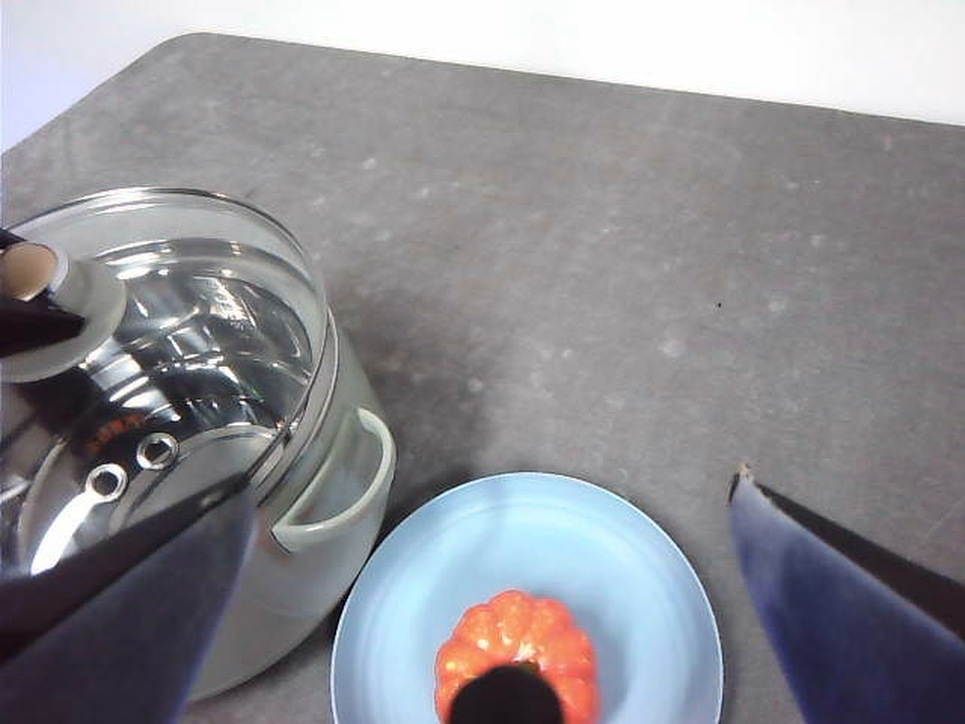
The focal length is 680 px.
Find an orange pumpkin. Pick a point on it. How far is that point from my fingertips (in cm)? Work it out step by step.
Where the fingertips would meet: pixel (494, 491), depth ≈ 13.4 cm
Orange pumpkin: pixel (520, 629), depth ≈ 32.5 cm
Ahead = object depth − fingertip depth = 32.5 − 13.4 = 19.1 cm
Right of the fingertips ≈ 1.3 cm
Down from the fingertips ≈ 10.3 cm
Distance = √(ahead² + right² + down²) = √(19.1² + 1.3² + 10.3²) = 21.7 cm
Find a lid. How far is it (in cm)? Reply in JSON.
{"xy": [183, 380], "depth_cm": 45.0}
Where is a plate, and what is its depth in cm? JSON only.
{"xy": [540, 534], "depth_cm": 41.0}
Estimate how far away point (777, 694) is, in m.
0.35
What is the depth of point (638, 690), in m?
0.35
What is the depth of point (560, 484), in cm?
40.9
